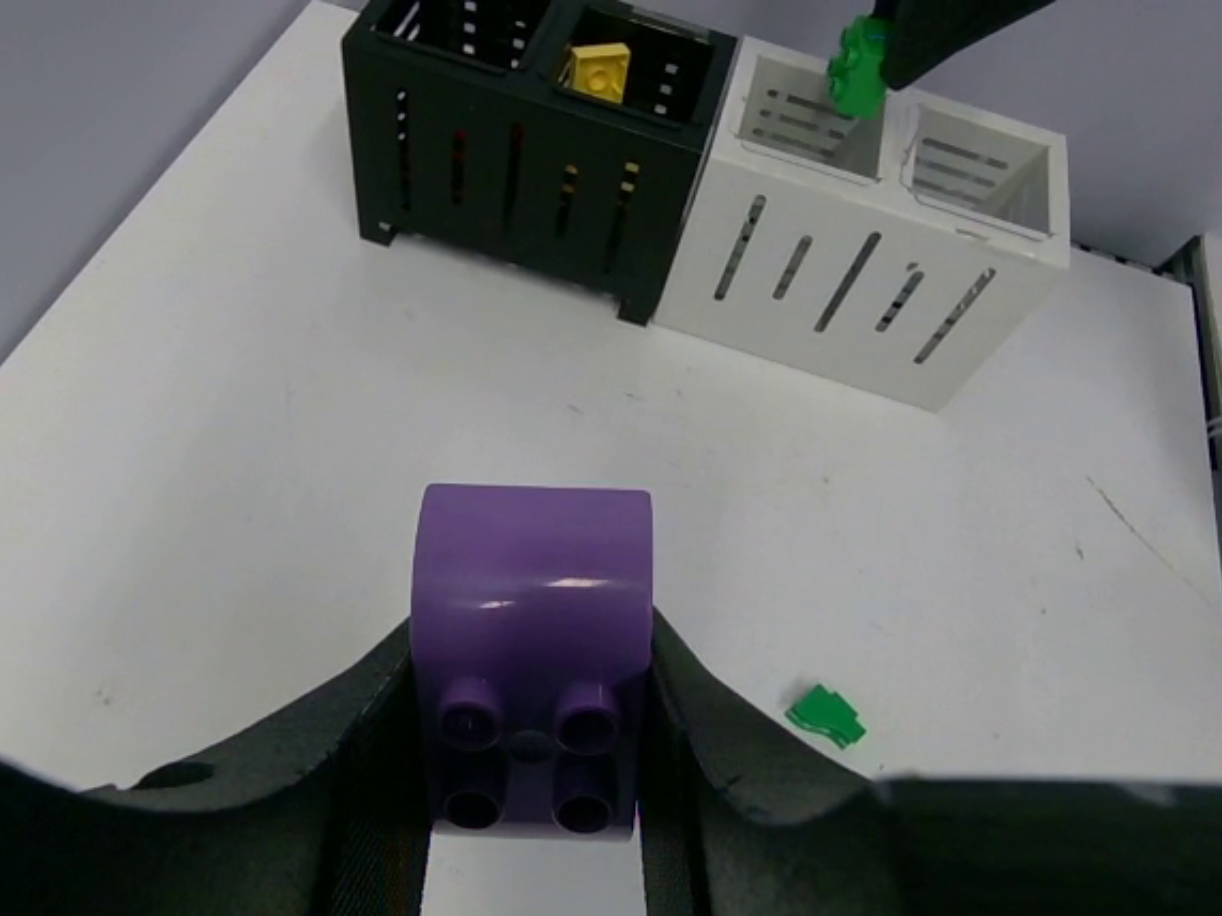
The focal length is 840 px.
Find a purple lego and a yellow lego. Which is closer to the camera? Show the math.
Purple lego: at (529, 619), depth ≈ 10.9 cm
Yellow lego: at (598, 73), depth ≈ 46.2 cm
Compare the depths: 10.9 < 46.2
Closer: purple lego
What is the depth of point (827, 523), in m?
0.47
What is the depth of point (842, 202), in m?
0.41
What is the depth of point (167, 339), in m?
0.47
